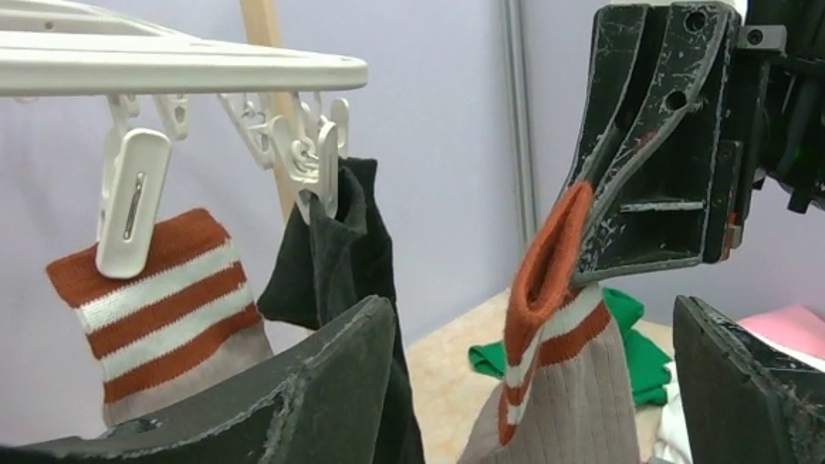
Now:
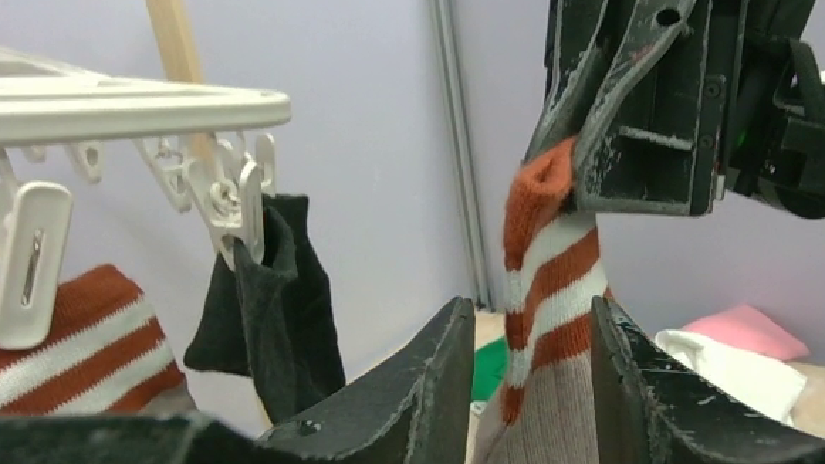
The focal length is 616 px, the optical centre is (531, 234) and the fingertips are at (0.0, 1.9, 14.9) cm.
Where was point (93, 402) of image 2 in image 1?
[178, 333]
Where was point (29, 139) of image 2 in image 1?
[132, 89]
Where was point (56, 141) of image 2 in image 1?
[154, 92]
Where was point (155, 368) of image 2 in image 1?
[235, 307]
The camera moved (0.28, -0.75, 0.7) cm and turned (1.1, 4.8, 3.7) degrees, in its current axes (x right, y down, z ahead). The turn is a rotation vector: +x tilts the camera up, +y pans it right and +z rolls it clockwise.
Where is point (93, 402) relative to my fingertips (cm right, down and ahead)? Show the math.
In image 1: (178, 333)
Lens distortion: small
Without the rotation = (178, 333) rotated by (-1.1, -4.8, -3.7) degrees = (112, 376)
Shift in y = 376 - 402 = -26 px
Pixels from centre = 376 - 234 = 142 px
Depth = (focal length * move down - pixels from centre * move ahead) / shift = (616 * (-0.75) - 142 * 0.7) / (-26) = (-462 - 99.4) / (-26) = -561.4 / (-26) = 21.6 cm
Right of the camera: about -15.6 cm
Down from the camera: about 6.0 cm
Offset = (right, down, depth) - fingertips = (-15.6, 6.0, 21.6) - (0.0, 1.9, 14.9) = (-15.6, 4.1, 6.7) cm
If I closed now, would that point be between the fingertips? no
